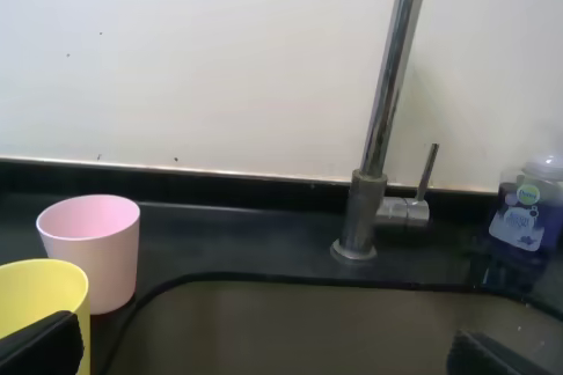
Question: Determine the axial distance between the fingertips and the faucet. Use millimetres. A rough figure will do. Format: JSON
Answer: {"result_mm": 282}

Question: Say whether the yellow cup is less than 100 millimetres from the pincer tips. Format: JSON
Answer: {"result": false}

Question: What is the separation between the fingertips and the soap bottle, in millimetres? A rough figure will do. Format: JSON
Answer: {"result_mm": 449}

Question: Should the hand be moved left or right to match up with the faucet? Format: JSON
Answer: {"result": "right"}

